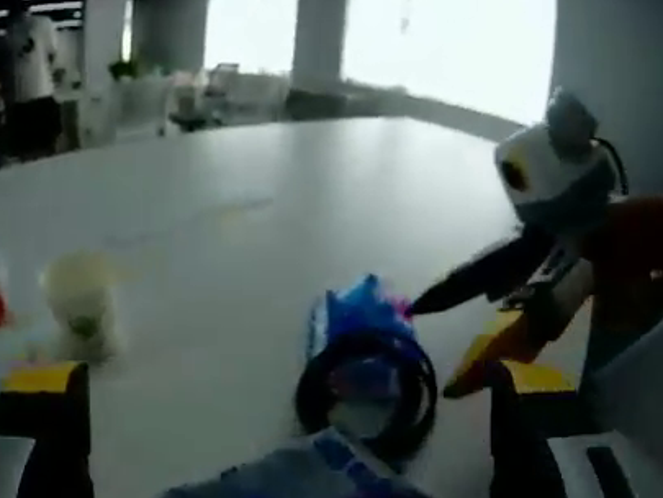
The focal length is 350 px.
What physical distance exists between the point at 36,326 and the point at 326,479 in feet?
1.005

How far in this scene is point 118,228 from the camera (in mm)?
446

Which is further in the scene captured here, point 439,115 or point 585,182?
point 439,115

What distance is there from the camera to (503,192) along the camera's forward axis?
2.859 ft

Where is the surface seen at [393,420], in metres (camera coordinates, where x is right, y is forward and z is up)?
(0.048, 0.231, -0.125)

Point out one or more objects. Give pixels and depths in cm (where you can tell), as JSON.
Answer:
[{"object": "cable", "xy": [369, 385]}, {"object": "pale cup", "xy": [82, 300], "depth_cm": 21.2}, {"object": "white table", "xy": [274, 197], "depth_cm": 62.6}]

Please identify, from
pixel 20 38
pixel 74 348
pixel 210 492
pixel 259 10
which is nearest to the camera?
pixel 210 492

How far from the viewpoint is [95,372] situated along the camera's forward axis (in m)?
0.233

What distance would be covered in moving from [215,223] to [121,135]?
181.2cm

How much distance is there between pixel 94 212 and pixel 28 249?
0.487 feet

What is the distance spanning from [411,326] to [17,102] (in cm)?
258.1

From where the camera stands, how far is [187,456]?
19.7 centimetres

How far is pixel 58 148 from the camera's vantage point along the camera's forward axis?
1.932m

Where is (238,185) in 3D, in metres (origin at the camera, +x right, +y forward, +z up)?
(-0.182, 0.657, 0.123)

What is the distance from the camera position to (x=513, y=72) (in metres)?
1.822

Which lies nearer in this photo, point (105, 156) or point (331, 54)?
point (105, 156)

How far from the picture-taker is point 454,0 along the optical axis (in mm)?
1869

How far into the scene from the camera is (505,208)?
29.46 inches
